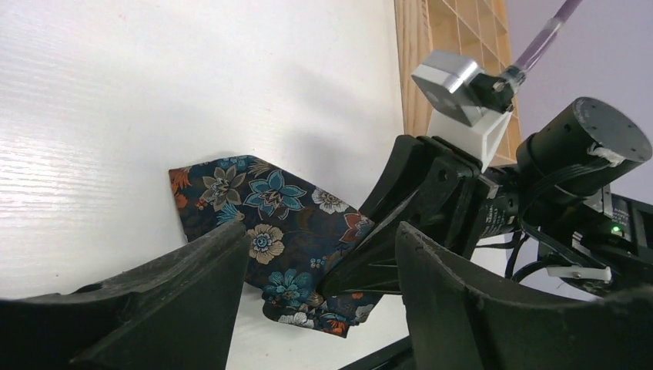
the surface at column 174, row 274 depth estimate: 8.4 centimetres
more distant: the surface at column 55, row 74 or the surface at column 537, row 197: the surface at column 537, row 197
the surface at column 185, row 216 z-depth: 22.6 centimetres
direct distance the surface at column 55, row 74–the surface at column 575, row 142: 31.7 centimetres
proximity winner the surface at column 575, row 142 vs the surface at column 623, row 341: the surface at column 623, row 341
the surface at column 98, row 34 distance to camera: 20.6 centimetres
